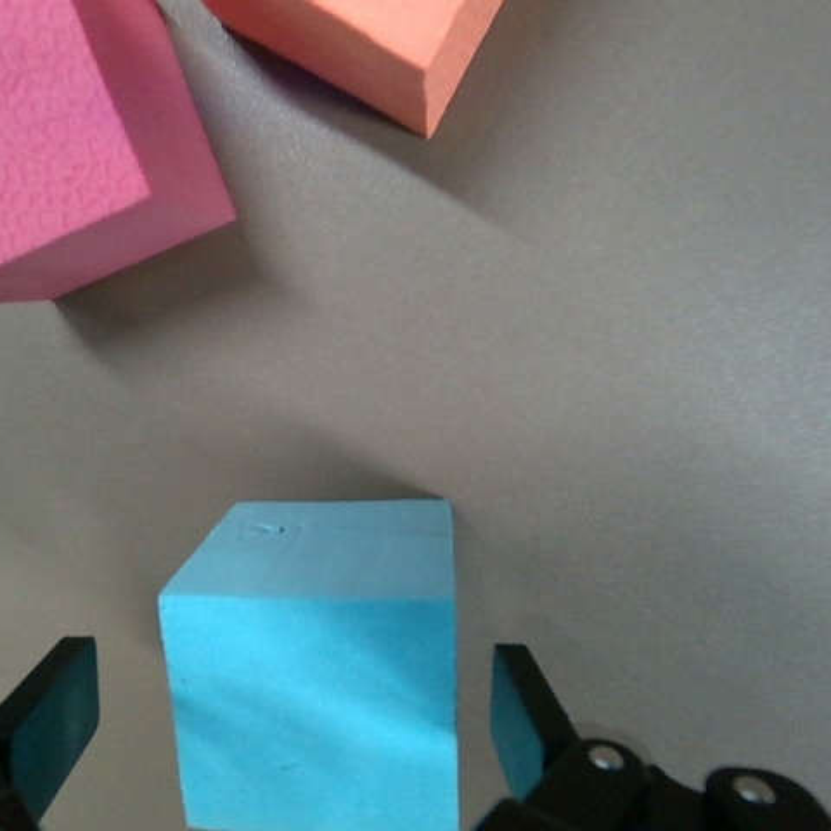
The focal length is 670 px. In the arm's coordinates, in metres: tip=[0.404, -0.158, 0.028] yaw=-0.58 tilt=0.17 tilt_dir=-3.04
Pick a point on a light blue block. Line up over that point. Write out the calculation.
Light blue block: at (307, 677)
Where the gripper would land: (295, 676)
Error right in the image ≈ 0.008 m
Error up in the image ≈ 0.017 m
Image right, in the arm's axes = (cos(yaw), sin(yaw)) = (cos(-0.58), sin(-0.58)) = (0.836, -0.548)
Image up, in the arm's axes = (-sin(yaw), cos(yaw)) = (0.548, 0.836)
Move = error right × image right + error up × image up = 0.008 × (0.836, -0.548) + 0.017 × (0.548, 0.836) = (0.016, 0.010) m
New position = tip + move = (0.404, -0.158) + (0.016, 0.010) = (0.420, -0.148) m
Length of the move = √(0.016² + 0.010²) = 0.019 m
Lined up before moving (within 0.02 m)? 0.019 < 0.02, so yes
